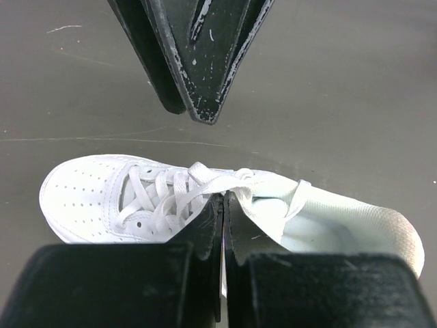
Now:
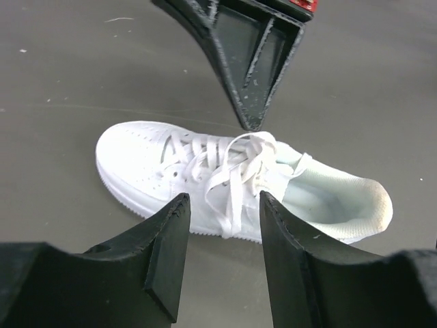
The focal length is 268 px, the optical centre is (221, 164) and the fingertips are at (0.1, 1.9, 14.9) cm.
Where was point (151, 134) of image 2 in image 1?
[106, 172]
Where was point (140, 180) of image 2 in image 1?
[96, 233]
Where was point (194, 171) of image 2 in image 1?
[162, 221]
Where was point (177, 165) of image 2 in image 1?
[140, 212]
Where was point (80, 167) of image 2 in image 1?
[28, 216]
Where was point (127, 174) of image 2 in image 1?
[80, 227]
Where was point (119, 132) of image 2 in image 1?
[66, 173]
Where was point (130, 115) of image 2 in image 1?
[86, 144]
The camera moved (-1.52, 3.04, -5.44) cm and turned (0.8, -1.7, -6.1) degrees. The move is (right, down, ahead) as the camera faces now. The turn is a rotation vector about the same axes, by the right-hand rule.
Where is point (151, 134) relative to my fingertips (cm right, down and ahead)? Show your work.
Same point in image 1: (106, 172)
Lens distortion: small
With the camera's turn undone = (106, 172) rotated by (-0.8, 1.7, 6.1) degrees = (115, 164)
Disparity in x = 115 - 151 = -36 px
Pixels from centre = 115 - 221 = -106 px
Depth = (focal length * move right - pixels from centre * move ahead) / disparity = (268 * (-1.52) - (-106) * (-5.44)) / (-36) = (-407.36 - 576.64) / (-36) = -984 / (-36) = 27.3 cm
Right of the camera = (x - centre x) * depth / focal length = (151 - 221) * 27.3 / 268 = -7.1 cm
Down from the camera = (y - centre y) * depth / focal length = (134 - 164) * 27.3 / 268 = -3.1 cm
From the fingertips = (right, down, depth) - fingertips = (-7.1, -3.1, 27.3) - (0.1, 1.9, 14.9) = (-7.2, -5.0, 12.4) cm
If I closed now, would that point be between the fingertips? no
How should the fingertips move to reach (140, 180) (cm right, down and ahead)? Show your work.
Same point in image 1: (96, 233)
Lens distortion: small
With the camera's turn undone = (96, 233) rotated by (-0.8, 1.7, 6.1) degrees = (98, 223)
Disparity in y = 223 - 180 = 43 px
Pixels from centre = 223 - 164 = 59 px
Depth = (focal length * move down - pixels from centre * move ahead) / disparity = (268 * 3.04 - 59 * (-5.44)) / 43 = (814.72 - (-320.96)) / 43 = 1135.68 / 43 = 26.4 cm
Right of the camera = (x - centre x) * depth / focal length = (140 - 221) * 26.4 / 268 = -8.0 cm
Down from the camera = (y - centre y) * depth / focal length = (180 - 164) * 26.4 / 268 = 1.6 cm
From the fingertips = (right, down, depth) - fingertips = (-8.0, 1.6, 26.4) - (0.1, 1.9, 14.9) = (-8.1, -0.3, 11.5) cm
If I closed now, would that point be between the fingertips? no
